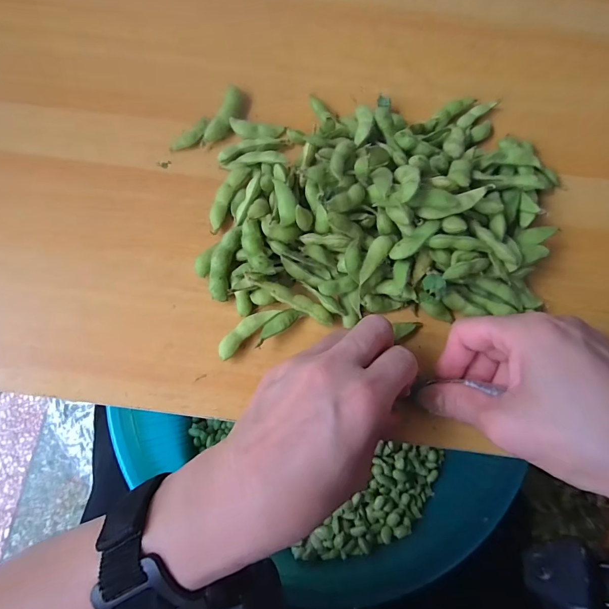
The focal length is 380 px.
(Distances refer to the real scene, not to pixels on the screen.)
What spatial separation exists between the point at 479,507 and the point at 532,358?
24.0 centimetres

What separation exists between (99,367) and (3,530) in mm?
953

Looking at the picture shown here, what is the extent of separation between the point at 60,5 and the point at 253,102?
0.690 feet

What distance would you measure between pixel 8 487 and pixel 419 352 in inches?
42.86

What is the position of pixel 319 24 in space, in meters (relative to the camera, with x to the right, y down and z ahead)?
(0.013, -0.254, 0.345)

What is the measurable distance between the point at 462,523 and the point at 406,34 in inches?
17.60

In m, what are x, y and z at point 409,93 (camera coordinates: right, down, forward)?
(0.089, -0.180, 0.325)

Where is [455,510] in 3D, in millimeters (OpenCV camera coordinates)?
(145, 198, 375)

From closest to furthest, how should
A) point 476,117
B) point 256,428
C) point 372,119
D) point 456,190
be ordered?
point 256,428 < point 456,190 < point 372,119 < point 476,117

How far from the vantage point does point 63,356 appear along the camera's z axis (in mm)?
250

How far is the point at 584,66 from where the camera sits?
0.35m

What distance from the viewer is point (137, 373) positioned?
0.25 m

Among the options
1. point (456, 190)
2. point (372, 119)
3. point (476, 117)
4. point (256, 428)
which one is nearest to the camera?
point (256, 428)

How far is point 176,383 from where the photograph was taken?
0.25 m

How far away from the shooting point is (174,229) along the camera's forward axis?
27.9 cm

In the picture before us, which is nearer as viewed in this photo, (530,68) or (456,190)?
(456,190)

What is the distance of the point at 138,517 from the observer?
6.74 inches

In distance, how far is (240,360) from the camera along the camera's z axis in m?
0.26

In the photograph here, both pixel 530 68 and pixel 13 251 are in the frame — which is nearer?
pixel 13 251

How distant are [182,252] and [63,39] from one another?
23.7cm

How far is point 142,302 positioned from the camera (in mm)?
263

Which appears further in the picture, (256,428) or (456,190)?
(456,190)

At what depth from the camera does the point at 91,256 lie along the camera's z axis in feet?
0.89
